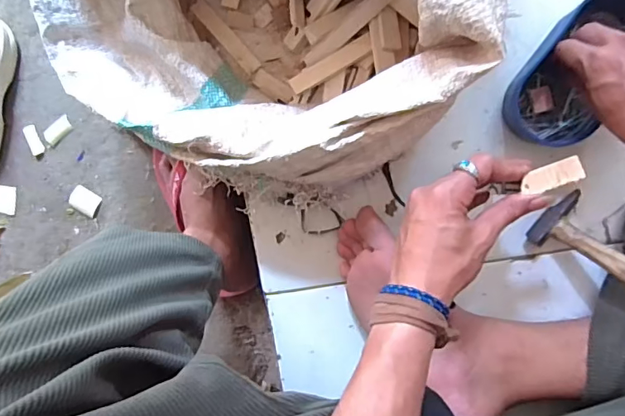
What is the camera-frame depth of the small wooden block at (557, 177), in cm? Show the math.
Edges: (520, 187), (583, 166)
Real size parallel to the image plane ≈ 5.4 cm
Size in pixels = √((583 − 520)² + (187 − 166)²) = 66 px
Focal length ≈ 480 px
Distance from the camera = focal length × real size / size in pixels = 480 × 5.4 / 66 = 39.3 cm
